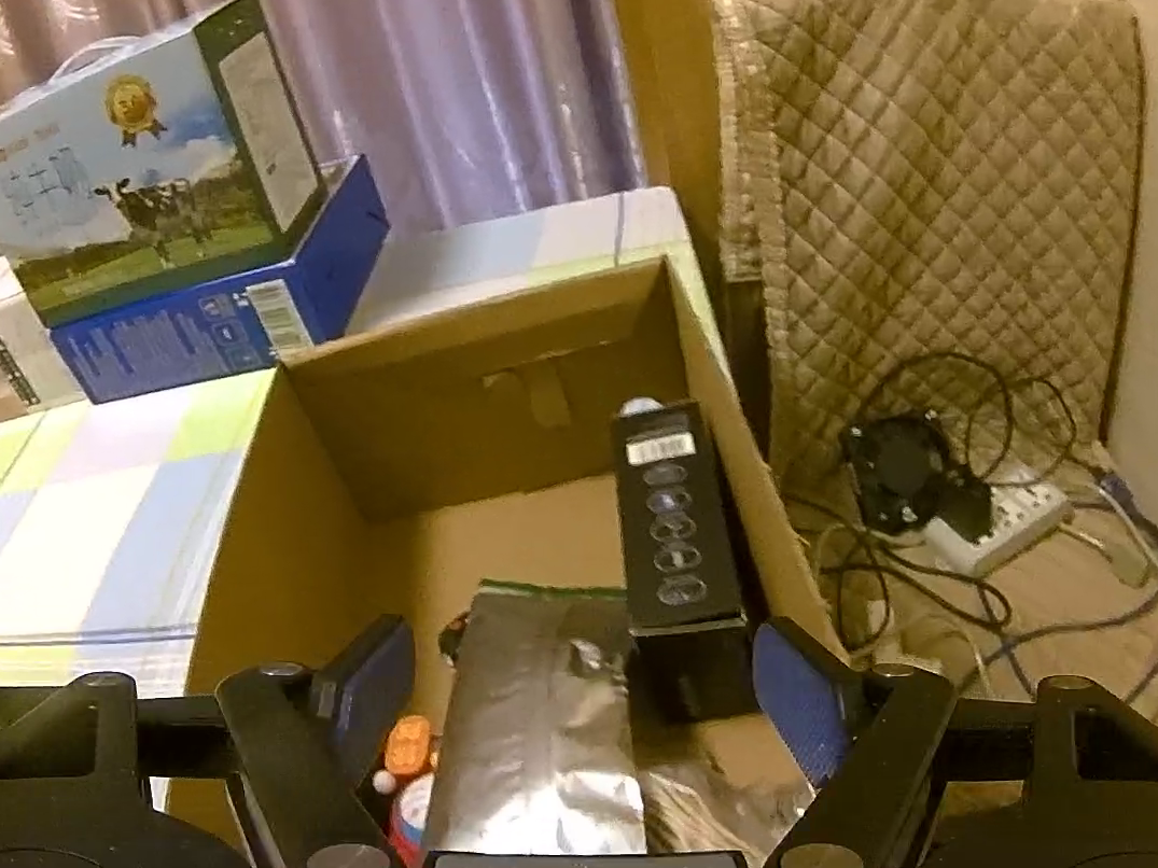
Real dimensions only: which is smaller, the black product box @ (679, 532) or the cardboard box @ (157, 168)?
The black product box.
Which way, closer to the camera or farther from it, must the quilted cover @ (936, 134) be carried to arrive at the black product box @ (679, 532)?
Closer.
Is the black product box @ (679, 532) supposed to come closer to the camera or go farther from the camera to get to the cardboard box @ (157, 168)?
Farther.
